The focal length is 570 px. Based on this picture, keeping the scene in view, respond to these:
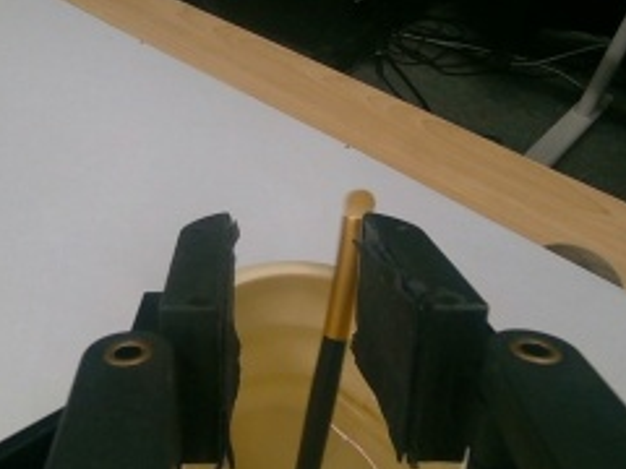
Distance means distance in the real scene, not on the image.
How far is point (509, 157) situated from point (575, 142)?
1276 mm

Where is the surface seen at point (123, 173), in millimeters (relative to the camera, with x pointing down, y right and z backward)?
(-37, -116, -335)

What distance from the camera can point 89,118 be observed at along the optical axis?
0.368 meters

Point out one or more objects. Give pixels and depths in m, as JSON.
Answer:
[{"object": "cup", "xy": [288, 410], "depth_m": 0.220}]

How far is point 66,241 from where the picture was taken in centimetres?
29.5

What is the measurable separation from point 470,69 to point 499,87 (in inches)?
4.36

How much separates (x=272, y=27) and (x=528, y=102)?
755mm

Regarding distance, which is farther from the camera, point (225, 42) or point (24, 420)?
point (225, 42)

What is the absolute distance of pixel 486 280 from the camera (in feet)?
1.016

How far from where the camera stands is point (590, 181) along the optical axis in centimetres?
145.2

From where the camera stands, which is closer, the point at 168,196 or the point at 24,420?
the point at 24,420

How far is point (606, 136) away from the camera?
1.589 m

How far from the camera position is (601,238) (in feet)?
1.214

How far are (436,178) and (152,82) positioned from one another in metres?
0.213

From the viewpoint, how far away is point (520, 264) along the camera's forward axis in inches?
12.61

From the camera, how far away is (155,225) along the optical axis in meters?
0.310

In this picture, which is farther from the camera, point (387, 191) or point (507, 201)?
point (507, 201)

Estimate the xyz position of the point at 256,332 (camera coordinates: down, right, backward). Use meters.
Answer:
(0.033, -0.019, -0.192)
